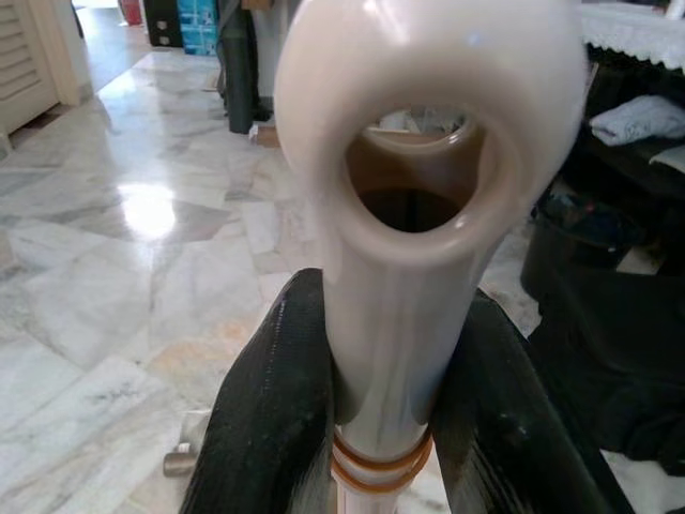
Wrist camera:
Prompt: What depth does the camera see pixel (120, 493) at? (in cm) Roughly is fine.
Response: Approximately 78 cm.

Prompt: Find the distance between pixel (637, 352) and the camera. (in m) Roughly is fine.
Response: Approximately 0.85 m.

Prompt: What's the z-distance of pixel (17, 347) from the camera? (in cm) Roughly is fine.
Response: Approximately 101 cm.

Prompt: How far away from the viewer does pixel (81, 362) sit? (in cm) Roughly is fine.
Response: Approximately 99 cm.

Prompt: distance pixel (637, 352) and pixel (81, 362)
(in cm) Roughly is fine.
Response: Approximately 118 cm.

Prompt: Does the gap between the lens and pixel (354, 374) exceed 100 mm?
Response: No.

